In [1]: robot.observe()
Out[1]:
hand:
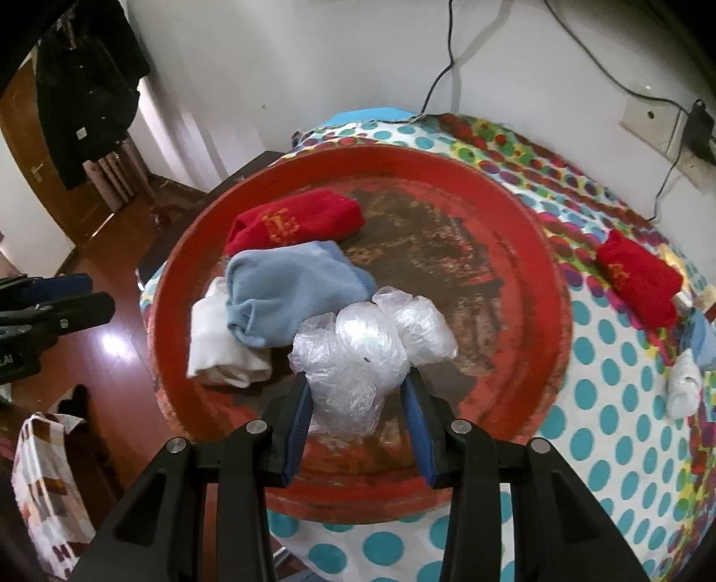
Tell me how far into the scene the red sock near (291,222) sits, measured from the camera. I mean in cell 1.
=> It's 19.2 centimeters away.
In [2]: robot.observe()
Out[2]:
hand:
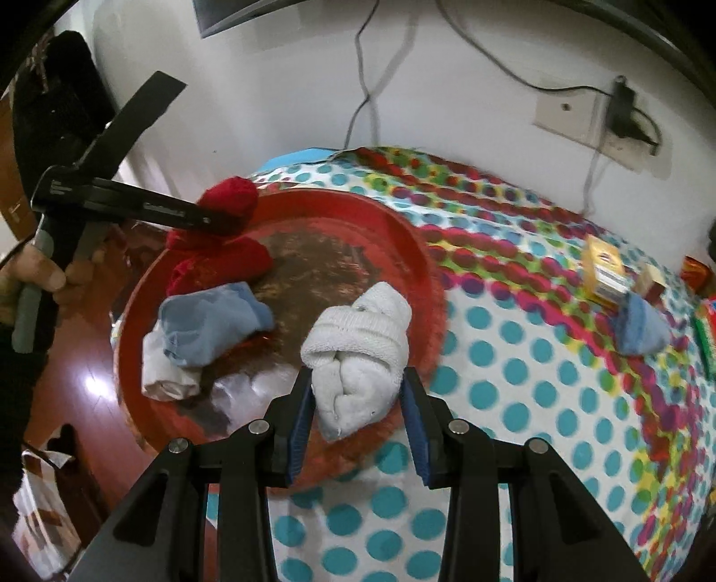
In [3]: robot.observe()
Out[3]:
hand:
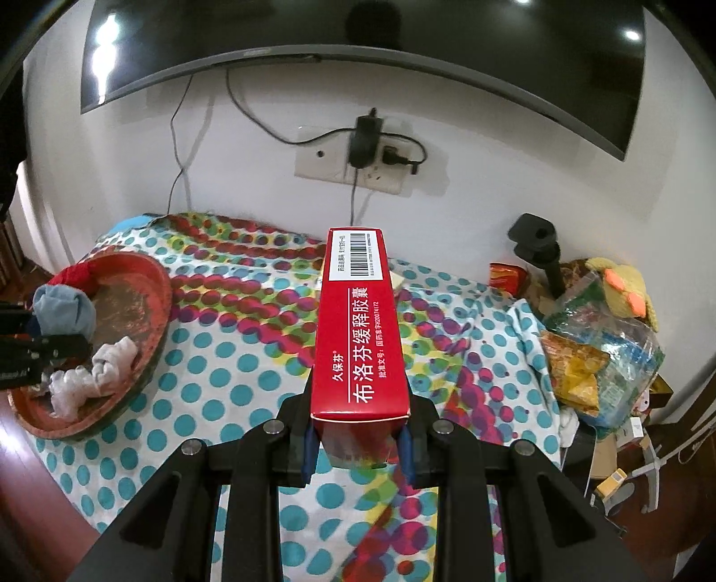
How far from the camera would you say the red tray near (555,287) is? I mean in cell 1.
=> About 15.7 centimeters from the camera.
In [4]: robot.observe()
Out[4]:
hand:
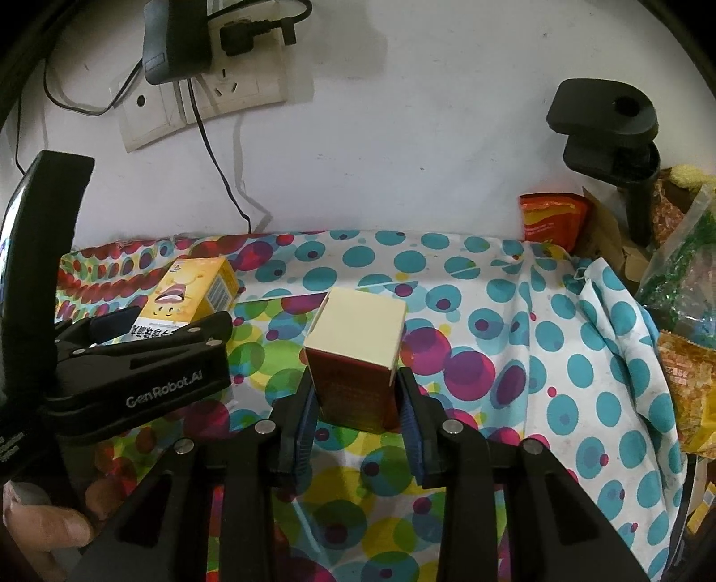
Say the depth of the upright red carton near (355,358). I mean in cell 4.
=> 7.9 centimeters, roughly.
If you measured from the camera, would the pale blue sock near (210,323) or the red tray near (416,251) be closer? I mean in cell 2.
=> The pale blue sock is nearer the lens.
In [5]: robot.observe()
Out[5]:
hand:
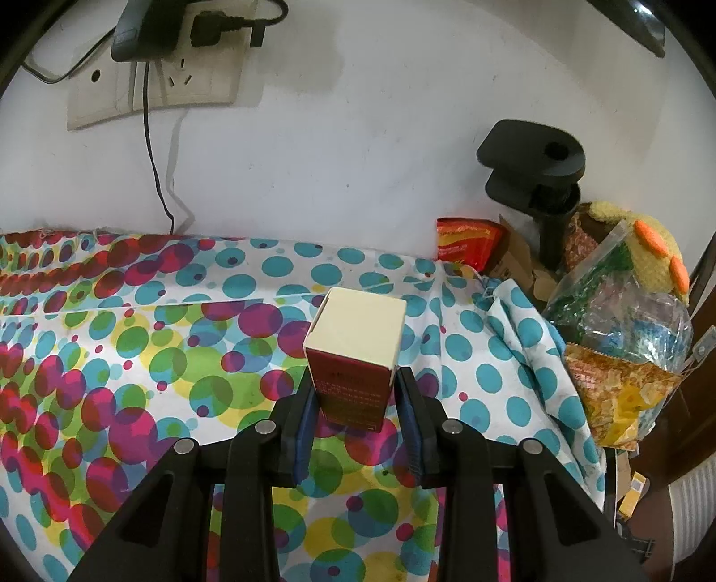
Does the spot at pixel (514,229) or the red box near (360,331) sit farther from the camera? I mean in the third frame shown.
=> The more distant is the spot at pixel (514,229).
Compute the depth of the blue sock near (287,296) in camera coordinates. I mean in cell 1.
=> The blue sock near (287,296) sits about 15.0 centimeters away.
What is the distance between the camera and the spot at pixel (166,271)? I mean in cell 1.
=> Estimated at 19.5 centimeters.
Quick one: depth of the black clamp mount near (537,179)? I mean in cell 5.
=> I'd say 13.6 centimeters.
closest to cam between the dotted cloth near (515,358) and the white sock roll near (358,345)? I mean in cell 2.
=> Closer: the white sock roll
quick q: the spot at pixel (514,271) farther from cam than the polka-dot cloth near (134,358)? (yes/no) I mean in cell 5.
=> yes
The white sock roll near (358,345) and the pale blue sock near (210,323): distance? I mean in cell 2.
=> Roughly 13.7 centimeters.
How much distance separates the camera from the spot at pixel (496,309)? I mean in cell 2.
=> Maybe 23.1 centimeters.
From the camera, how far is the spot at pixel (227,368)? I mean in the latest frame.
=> Estimated at 13.7 centimeters.
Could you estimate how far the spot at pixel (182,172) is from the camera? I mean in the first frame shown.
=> About 126.4 centimeters.
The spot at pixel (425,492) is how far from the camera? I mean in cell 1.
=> 10.5 centimeters.
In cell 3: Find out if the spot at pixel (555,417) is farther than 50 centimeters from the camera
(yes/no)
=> no
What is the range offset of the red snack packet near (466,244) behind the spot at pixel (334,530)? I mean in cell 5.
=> The gap is 16.0 centimeters.
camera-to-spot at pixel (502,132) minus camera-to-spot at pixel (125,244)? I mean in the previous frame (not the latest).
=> -7.8 centimeters.
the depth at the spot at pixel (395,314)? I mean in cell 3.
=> That's 10.4 centimeters.
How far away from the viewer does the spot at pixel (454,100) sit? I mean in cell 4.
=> It's about 14.4 centimeters away.
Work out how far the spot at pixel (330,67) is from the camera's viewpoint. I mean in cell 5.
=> Roughly 13.6 centimeters from the viewpoint.
